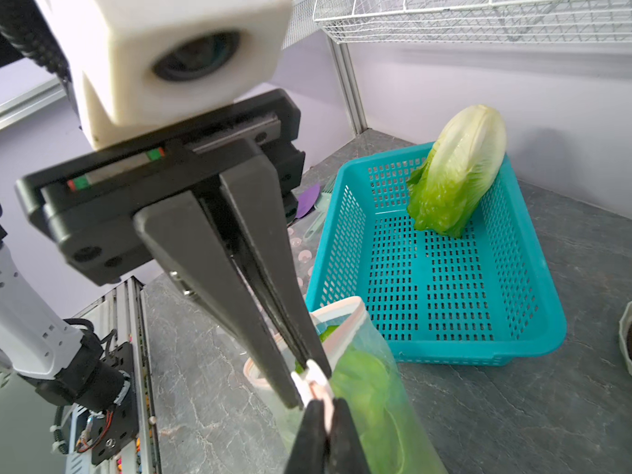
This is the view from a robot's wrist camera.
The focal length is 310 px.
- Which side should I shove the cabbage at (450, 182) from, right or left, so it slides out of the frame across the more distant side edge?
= right
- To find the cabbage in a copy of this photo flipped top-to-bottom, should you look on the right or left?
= right
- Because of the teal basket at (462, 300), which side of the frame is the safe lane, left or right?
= left
